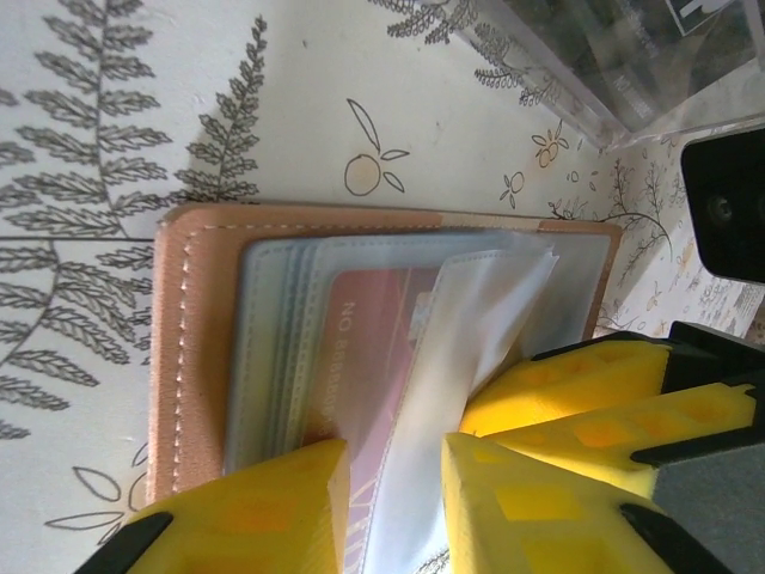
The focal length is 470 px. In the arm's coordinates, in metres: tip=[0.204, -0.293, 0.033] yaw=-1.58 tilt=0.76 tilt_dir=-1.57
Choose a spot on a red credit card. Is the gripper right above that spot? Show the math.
Red credit card: pixel (375, 317)
Spot straight below the gripper: (366, 435)
Gap right in the picture ≈ 0.003 m
Gap up in the picture ≈ 0.029 m
Picture right, in the arm's axes = (cos(yaw), sin(yaw)) = (cos(-1.58), sin(-1.58)) = (-0.009, -1.000)
Picture up, in the arm's axes = (-sin(yaw), cos(yaw)) = (1.000, -0.009)
Move = gap right × picture right + gap up × picture up = 0.003 × (-0.009, -1.000) + 0.029 × (1.000, -0.009) = (0.029, -0.003) m
New position = tip + move = (0.204, -0.293) + (0.029, -0.003) = (0.233, -0.296) m
Length of the move = √(0.029² + (-0.003)²) = 0.029 m
Lined up (within 0.02 m)? 0.029 ≥ 0.02, so no
